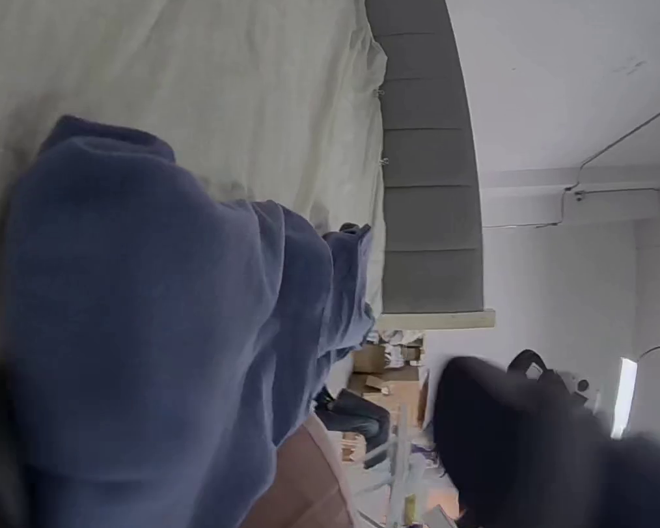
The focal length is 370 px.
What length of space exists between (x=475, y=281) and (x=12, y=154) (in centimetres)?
96.8

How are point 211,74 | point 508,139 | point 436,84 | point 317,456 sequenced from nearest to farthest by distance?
1. point 211,74
2. point 317,456
3. point 436,84
4. point 508,139

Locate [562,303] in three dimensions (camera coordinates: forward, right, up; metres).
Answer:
(4.733, 3.351, -0.693)

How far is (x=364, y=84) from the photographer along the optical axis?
76.0 centimetres

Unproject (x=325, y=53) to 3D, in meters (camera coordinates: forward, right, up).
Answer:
(0.406, 0.002, 0.258)

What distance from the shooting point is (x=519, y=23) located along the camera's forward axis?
4.587 ft

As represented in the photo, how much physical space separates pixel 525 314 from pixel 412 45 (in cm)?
484.1

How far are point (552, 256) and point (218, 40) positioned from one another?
565.8cm

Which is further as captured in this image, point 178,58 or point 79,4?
point 178,58

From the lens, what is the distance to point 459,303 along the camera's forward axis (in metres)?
0.922

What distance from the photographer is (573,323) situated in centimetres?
470.6

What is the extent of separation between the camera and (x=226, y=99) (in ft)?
0.552

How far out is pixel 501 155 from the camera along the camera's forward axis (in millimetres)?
3736

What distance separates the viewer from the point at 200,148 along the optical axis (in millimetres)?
148

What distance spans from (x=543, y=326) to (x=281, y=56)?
5595 millimetres

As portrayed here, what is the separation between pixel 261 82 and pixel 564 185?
16.759 feet

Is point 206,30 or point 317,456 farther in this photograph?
point 317,456

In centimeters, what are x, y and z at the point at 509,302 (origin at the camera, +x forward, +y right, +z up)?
(486.8, 252.3, -61.4)

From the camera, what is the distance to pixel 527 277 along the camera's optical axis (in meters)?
4.835

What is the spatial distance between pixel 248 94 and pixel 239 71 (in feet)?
0.061

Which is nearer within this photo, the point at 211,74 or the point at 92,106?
the point at 92,106

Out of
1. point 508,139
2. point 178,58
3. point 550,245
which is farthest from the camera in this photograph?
point 550,245

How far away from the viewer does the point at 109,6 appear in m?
0.078
